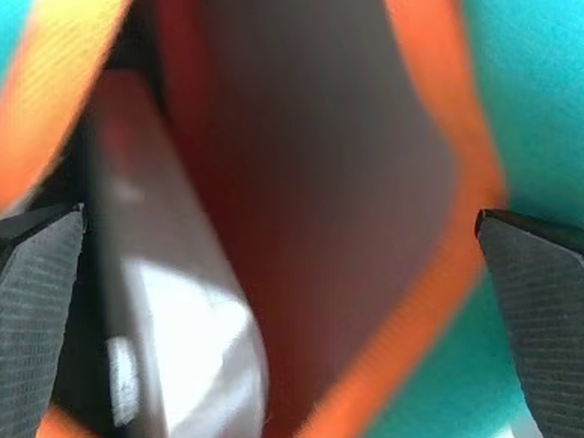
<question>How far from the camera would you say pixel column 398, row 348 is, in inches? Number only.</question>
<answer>4.3</answer>
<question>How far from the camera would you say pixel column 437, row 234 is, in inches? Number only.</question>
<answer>4.5</answer>
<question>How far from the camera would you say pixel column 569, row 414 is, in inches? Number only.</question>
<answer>3.1</answer>
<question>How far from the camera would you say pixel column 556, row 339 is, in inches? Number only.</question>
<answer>3.2</answer>
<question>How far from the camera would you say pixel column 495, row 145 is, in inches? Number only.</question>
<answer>3.6</answer>
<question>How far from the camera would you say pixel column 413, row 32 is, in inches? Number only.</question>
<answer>3.5</answer>
